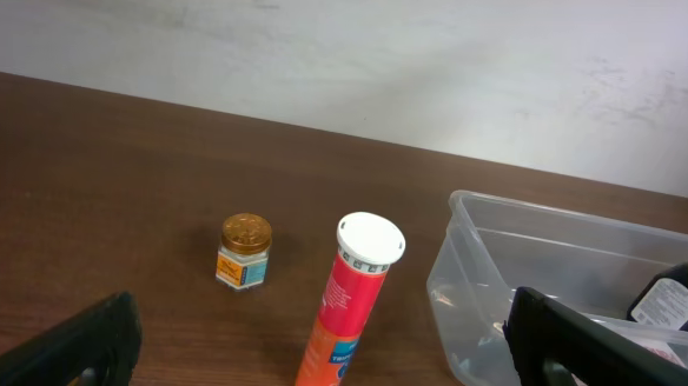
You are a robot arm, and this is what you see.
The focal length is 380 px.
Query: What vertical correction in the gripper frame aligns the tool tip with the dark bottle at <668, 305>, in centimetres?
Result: In the end effector's frame, the vertical correction needed to align with the dark bottle at <668, 305> is 18.4 centimetres down.
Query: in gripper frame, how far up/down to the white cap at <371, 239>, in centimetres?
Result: In gripper coordinates, the vertical correction needed to align with the white cap at <371, 239> is 3.5 centimetres down.
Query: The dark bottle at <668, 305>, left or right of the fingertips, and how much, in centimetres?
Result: Should be 30.9 centimetres to the right.
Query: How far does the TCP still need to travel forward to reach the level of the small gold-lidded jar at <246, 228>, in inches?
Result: About 7.2 inches.
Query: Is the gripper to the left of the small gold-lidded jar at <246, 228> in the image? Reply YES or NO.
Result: NO
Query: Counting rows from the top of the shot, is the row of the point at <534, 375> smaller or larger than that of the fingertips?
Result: The row number is larger for the point at <534, 375>.
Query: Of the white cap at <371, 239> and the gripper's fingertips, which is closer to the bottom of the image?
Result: The gripper's fingertips are closer to the bottom edge than the white cap at <371, 239>.
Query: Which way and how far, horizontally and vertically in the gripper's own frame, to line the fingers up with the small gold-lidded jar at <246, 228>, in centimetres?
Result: The alignment correction needed for the small gold-lidded jar at <246, 228> in the gripper's frame is 6.3 centimetres to the left and 9.9 centimetres down.
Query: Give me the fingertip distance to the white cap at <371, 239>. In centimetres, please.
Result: The fingertips are 8.9 centimetres from the white cap at <371, 239>.
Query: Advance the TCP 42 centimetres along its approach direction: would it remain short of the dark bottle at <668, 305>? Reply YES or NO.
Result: NO
